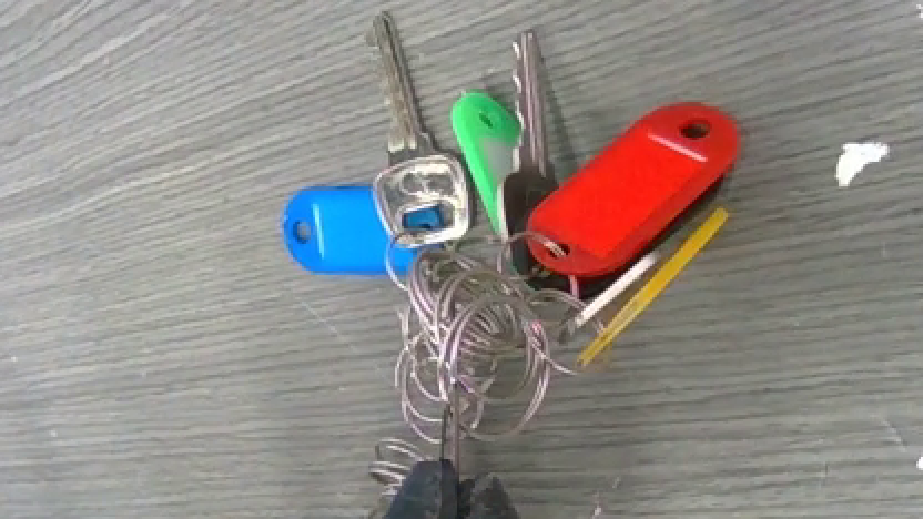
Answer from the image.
Express, in the camera's frame, the shift needed to bring the green tag at (484,125) to the location of the red-tagged key at (595,222): left/right, up/down, forward/back.
19 mm right / 26 mm down / 33 mm back
Compared with 30 mm, is the red-tagged key wider? Yes or no?
no
